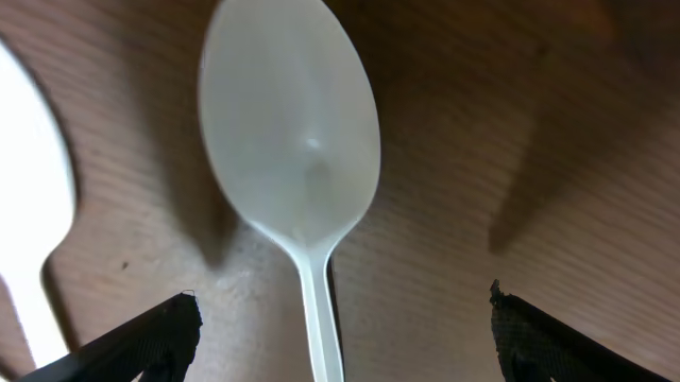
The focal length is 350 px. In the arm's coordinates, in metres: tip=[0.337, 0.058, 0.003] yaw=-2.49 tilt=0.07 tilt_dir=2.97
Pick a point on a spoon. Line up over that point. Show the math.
Spoon: pixel (292, 138)
Going straight down, the gripper lands at: (337, 275)
Offset right in the picture ≈ -0.012 m
Offset up in the picture ≈ 0.045 m
Picture right, in the arm's axes = (cos(yaw), sin(yaw)) = (cos(-2.49), sin(-2.49)) = (-0.795, -0.606)
Picture up, in the arm's axes = (-sin(yaw), cos(yaw)) = (0.606, -0.795)
Move = offset right * picture right + offset up * picture up = -0.012 * (-0.795, -0.606) + 0.045 * (0.606, -0.795) = (0.037, -0.029) m
Target = tip + move = (0.337, 0.058) + (0.037, -0.029) = (0.374, 0.029) m
Length of the move = sqrt(0.037^2 + (-0.029)^2) = 0.047 m
Lined up before moving (within 0.02 m)? 0.047 >= 0.02, so no
